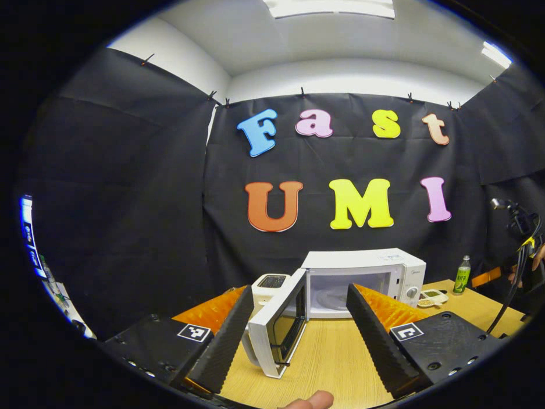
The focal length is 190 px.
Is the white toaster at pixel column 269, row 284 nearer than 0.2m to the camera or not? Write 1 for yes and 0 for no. 0
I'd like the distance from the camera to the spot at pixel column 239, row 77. Approximately 1361mm.
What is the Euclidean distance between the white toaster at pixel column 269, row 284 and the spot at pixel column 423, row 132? Approximately 1290mm.
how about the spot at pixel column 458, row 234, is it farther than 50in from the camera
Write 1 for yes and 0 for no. 0
